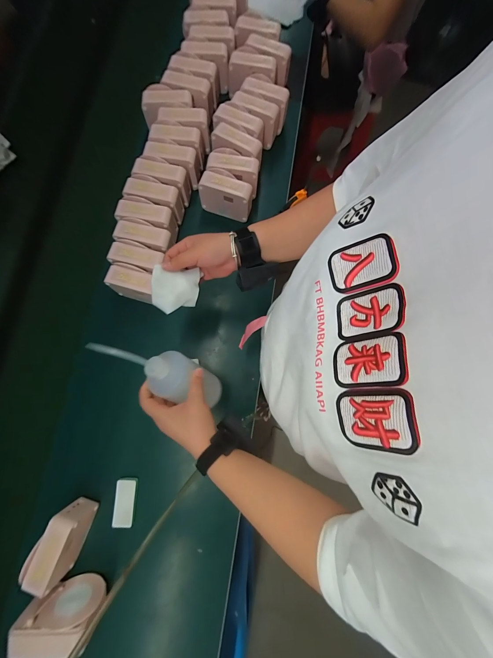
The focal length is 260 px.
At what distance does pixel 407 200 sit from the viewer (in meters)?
0.20

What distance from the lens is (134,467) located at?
61.1cm

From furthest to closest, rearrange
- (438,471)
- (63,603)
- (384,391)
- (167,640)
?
1. (167,640)
2. (63,603)
3. (384,391)
4. (438,471)

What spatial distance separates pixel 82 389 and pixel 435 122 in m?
0.79

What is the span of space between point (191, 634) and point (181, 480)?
0.29m

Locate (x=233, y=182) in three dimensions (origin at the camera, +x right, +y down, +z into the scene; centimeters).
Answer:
(-3.1, -34.5, 61.1)

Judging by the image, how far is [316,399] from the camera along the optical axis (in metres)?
0.23

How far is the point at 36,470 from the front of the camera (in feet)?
1.88

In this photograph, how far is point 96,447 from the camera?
0.62 m

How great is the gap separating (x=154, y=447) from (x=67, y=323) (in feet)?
1.23

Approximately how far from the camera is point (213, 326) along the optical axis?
0.75 meters

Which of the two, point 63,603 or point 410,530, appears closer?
point 410,530

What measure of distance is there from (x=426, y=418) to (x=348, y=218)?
172 millimetres

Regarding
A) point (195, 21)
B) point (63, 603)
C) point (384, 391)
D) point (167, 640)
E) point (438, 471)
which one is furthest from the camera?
point (195, 21)

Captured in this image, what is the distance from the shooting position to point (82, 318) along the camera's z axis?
0.66 metres

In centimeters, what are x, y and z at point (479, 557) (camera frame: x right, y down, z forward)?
(12.2, 12.0, 13.6)

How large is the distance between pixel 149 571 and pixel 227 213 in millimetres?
830

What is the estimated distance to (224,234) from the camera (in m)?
0.41

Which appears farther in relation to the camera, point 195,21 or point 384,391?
point 195,21

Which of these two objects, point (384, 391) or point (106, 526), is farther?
point (106, 526)

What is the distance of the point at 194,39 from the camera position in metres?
0.67

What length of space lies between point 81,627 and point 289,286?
25.95 inches

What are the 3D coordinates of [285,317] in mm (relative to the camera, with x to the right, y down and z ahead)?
(50, -15, 333)
